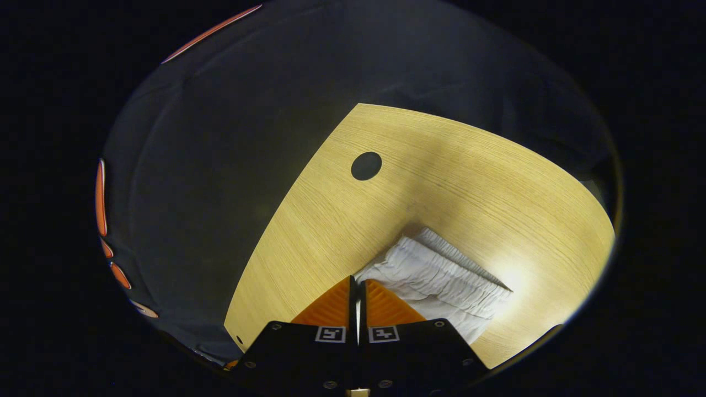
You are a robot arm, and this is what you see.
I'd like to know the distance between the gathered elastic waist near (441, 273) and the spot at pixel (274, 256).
approximately 12.9 in
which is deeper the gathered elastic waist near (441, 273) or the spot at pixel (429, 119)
the spot at pixel (429, 119)
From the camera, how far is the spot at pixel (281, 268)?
approximately 12.5 in
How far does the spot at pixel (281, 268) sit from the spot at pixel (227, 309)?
approximately 18.8 in
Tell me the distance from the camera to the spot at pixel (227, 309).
approximately 16.8 in
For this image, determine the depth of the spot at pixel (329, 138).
approximately 14.9 in
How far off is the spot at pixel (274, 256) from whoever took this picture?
approximately 13.5 in
